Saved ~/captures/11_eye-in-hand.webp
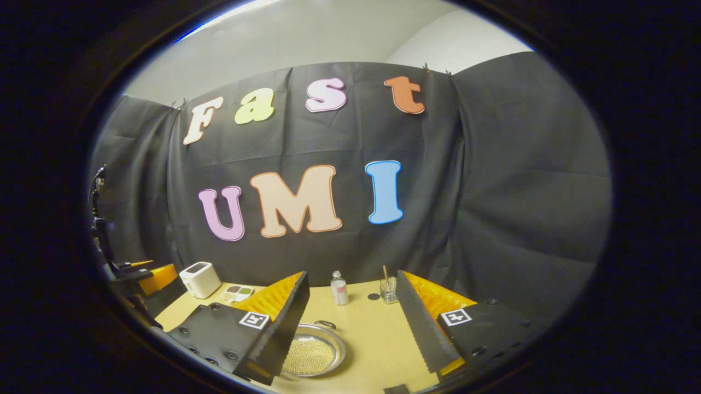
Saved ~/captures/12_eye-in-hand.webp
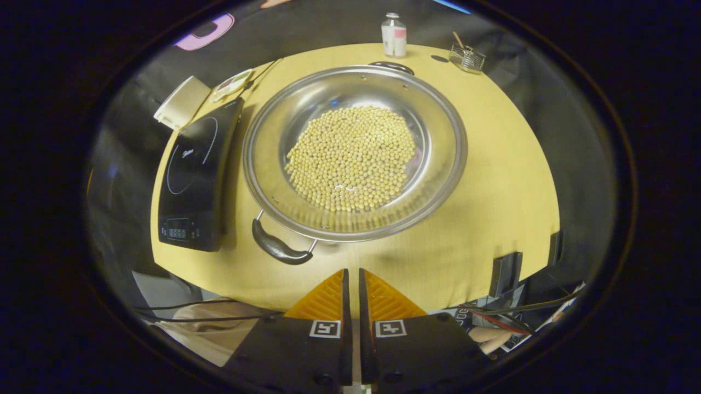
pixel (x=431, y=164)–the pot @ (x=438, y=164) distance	1.2 centimeters
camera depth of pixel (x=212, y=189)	23.2 centimeters
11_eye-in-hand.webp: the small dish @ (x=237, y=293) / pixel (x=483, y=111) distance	161.3 centimeters
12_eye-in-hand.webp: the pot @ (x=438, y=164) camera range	20.4 centimeters
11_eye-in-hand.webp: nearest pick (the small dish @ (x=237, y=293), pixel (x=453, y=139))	the small dish @ (x=237, y=293)
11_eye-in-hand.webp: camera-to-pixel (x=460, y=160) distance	79.4 centimeters
